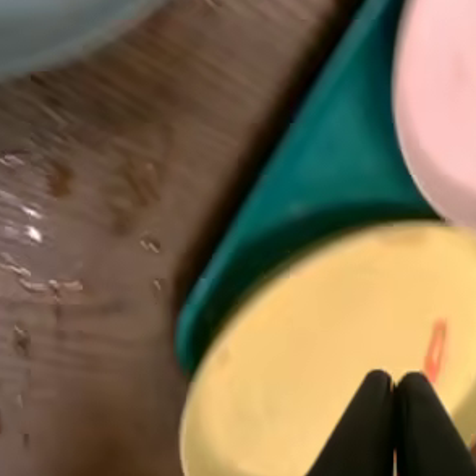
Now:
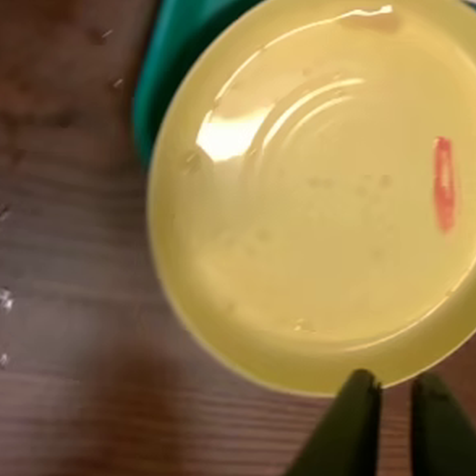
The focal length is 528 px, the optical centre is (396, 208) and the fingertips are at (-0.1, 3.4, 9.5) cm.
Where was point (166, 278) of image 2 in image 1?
[183, 447]
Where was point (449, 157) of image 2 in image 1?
[443, 334]
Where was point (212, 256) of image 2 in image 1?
[224, 425]
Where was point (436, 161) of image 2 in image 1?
[432, 338]
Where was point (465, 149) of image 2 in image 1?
[458, 327]
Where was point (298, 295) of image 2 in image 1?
[291, 447]
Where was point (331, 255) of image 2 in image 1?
[326, 415]
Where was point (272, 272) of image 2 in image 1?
[273, 432]
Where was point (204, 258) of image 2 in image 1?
[217, 428]
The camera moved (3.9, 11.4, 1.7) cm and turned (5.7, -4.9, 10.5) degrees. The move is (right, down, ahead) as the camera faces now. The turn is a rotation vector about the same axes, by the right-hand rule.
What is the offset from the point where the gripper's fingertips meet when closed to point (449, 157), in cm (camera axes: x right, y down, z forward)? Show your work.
Match in image 1: (443, 334)
Lens distortion: small
Corrected for the turn = (443, 334) rotated by (-5.7, 4.9, -10.5) degrees = (519, 377)
Shift in y = 377 - 157 = 220 px
Pixels from centre = 377 - 208 = 169 px
Depth = (focal length * move down - pixels from centre * move ahead) / shift = (528 * 11.4 - 169 * 1.7) / 220 = (6019.2 - 287.3) / 220 = 5731.9 / 220 = 26.1 cm
Right of the camera = (x - centre x) * depth / focal length = (449 - 396) * 26.1 / 528 = 2.6 cm
Down from the camera = (y - centre y) * depth / focal length = (157 - 208) * 26.1 / 528 = -2.5 cm
From the fingertips = (right, down, depth) - fingertips = (2.6, -2.5, 26.1) - (-0.1, 3.4, 9.5) = (2.7, -5.9, 16.6) cm
Is that point where the fingertips would close? no
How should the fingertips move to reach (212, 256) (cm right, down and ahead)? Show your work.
Match in image 1: (224, 425)
Lens distortion: small
Corrected for the turn = (224, 425) rotated by (-5.7, 4.9, -10.5) degrees = (313, 509)
Shift in y = 509 - 256 = 253 px
Pixels from centre = 509 - 208 = 301 px
Depth = (focal length * move down - pixels from centre * move ahead) / shift = (528 * 11.4 - 301 * 1.7) / 253 = (6019.2 - 511.7) / 253 = 5507.5 / 253 = 21.8 cm
Right of the camera = (x - centre x) * depth / focal length = (212 - 396) * 21.8 / 528 = -7.6 cm
Down from the camera = (y - centre y) * depth / focal length = (256 - 208) * 21.8 / 528 = 2.0 cm
From the fingertips = (right, down, depth) - fingertips = (-7.6, 2.0, 21.8) - (-0.1, 3.4, 9.5) = (-7.5, -1.4, 12.3) cm
Is that point where the fingertips would close? no
